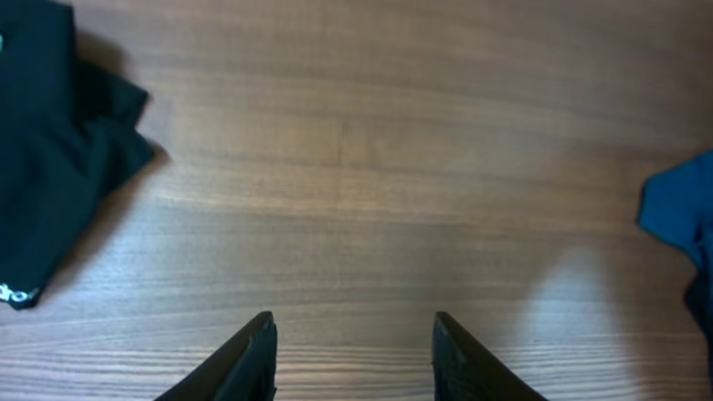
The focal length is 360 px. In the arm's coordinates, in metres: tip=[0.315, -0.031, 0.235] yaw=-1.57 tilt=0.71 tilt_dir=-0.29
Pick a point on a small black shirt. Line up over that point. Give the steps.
Small black shirt: pixel (50, 156)
Spot straight below the gripper: (290, 295)
Error right in the picture ≈ -0.184 m
Error up in the picture ≈ 0.101 m
Picture right, in the arm's axes = (cos(yaw), sin(yaw)) = (cos(-1.57), sin(-1.57)) = (0.001, -1.000)
Picture up, in the arm's axes = (-sin(yaw), cos(yaw)) = (1.000, 0.001)
Move = error right * picture right + error up * picture up = -0.184 * (0.001, -1.000) + 0.101 * (1.000, 0.001) = (0.101, 0.184) m
New position = tip + move = (0.315, -0.031) + (0.101, 0.184) = (0.416, 0.153) m
Distance to move = sqrt(0.101^2 + 0.184^2) = 0.210 m
Lined up before the move (within 0.02 m)? 0.210 >= 0.02, so no
